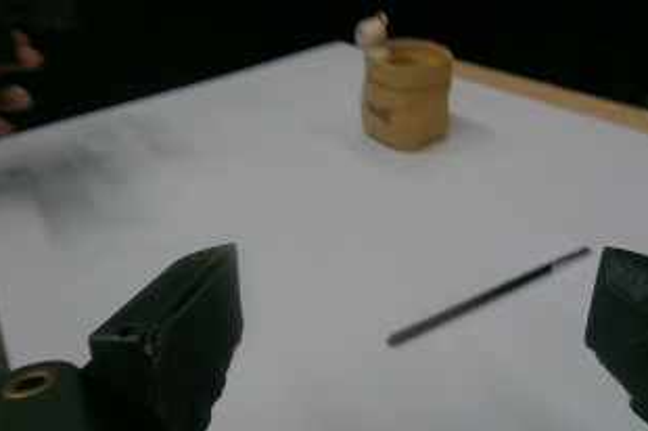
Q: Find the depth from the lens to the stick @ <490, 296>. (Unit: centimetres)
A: 27.0 cm
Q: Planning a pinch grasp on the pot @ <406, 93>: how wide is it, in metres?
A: 0.076 m
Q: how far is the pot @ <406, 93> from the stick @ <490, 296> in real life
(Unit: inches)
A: 7.7 in
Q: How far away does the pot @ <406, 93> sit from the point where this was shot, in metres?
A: 0.378 m
